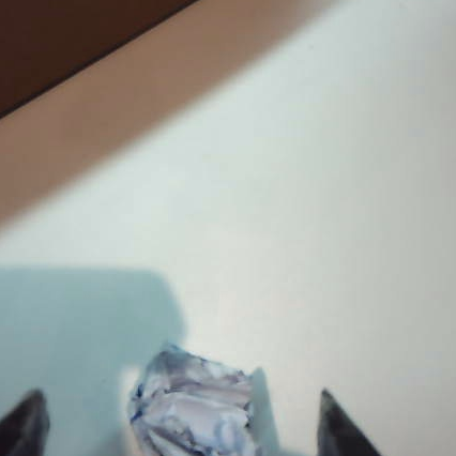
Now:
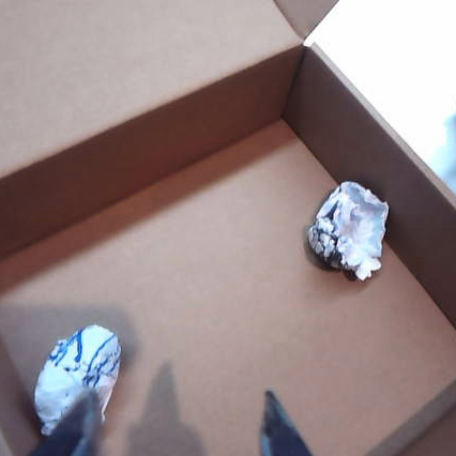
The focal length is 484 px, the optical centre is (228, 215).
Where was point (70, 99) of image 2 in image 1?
out of view
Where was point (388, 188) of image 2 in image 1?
out of view
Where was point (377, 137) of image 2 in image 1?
out of view
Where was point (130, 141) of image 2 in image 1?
out of view
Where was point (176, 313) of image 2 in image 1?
out of view
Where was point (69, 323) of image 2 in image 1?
out of view
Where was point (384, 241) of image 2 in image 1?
out of view
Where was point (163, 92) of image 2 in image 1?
out of view
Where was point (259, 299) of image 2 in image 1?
out of view
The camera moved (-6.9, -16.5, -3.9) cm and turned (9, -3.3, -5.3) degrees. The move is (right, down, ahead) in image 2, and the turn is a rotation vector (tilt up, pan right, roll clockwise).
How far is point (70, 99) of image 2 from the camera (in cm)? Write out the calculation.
In image 1: out of view, so can't triangulate
Depth by eye ≈ 21.4 cm
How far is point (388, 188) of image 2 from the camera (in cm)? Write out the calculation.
In image 1: out of view, so can't triangulate
Depth by eye ≈ 24.7 cm
